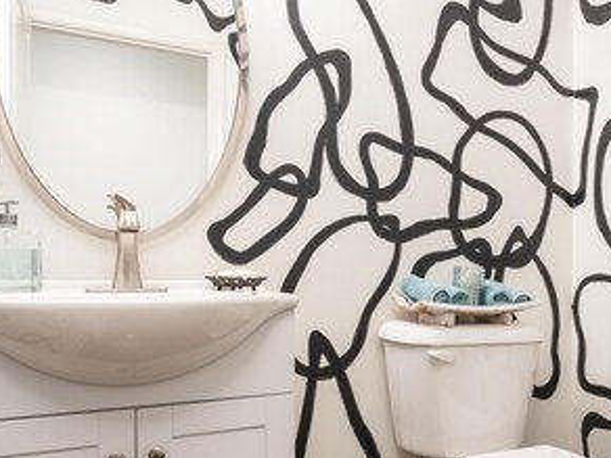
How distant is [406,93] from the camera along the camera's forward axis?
5.69 ft

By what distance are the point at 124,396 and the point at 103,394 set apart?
1.4 inches

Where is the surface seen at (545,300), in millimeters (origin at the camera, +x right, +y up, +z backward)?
(781, -230, -1817)

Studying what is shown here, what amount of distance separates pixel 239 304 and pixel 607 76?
53.6 inches

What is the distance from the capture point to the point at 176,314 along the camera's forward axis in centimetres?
108

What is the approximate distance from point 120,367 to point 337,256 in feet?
2.27

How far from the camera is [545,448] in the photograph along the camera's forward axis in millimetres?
1393

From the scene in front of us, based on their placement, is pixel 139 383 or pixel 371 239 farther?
pixel 371 239

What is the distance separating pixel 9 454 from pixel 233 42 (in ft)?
3.43

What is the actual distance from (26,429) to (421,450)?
90cm

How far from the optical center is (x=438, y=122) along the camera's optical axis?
1756 millimetres

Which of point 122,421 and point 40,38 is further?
point 40,38

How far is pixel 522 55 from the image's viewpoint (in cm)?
185

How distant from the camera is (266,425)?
125 cm

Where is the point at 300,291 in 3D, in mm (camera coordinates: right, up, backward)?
(-3, -172, -1620)

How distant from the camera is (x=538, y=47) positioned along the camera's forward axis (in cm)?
187

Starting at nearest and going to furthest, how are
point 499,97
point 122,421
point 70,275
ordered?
point 122,421, point 70,275, point 499,97

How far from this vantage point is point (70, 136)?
1518mm

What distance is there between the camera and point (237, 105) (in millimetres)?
1601

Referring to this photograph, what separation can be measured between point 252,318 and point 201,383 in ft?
0.56

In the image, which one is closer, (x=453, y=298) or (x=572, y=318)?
(x=453, y=298)

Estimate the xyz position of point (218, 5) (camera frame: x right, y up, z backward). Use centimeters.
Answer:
(-20, 55, -161)

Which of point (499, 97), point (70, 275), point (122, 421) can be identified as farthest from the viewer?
point (499, 97)
